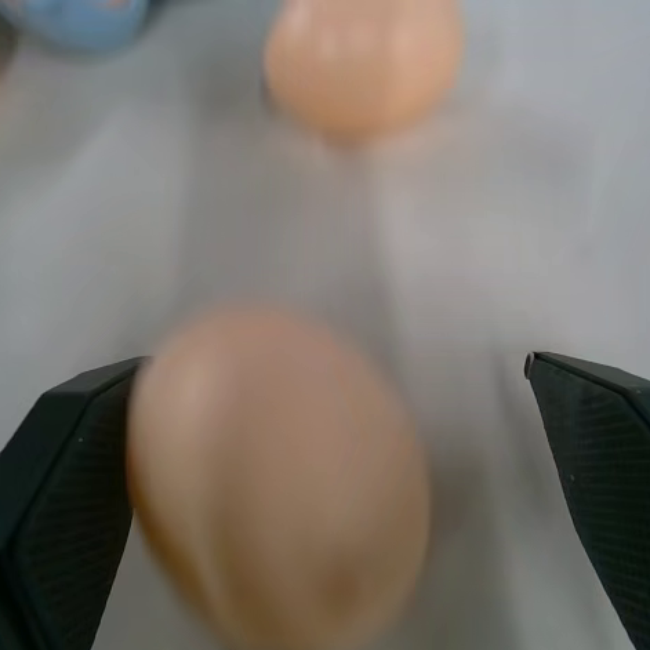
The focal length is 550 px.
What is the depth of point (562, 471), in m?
0.088
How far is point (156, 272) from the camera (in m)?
0.126
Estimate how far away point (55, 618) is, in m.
0.062
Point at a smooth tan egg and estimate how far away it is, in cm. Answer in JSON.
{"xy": [279, 475], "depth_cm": 7.1}
